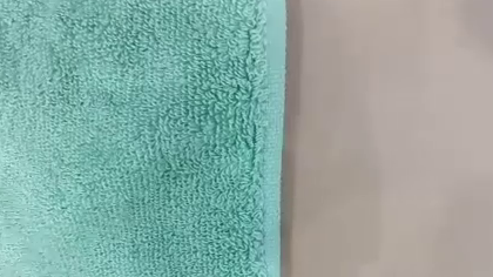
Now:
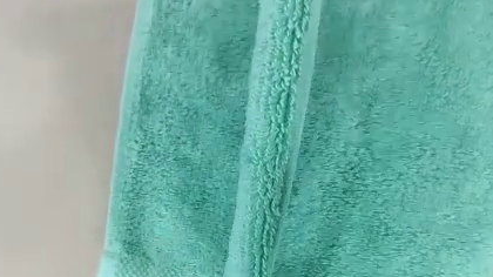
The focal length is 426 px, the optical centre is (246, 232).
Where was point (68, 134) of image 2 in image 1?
out of view
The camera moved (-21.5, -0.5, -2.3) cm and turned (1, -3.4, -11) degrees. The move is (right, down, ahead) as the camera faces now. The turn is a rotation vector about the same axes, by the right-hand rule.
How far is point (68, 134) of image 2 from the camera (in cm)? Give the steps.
Match in image 1: out of view, so can't triangulate
Estimated depth ≈ 18.0 cm
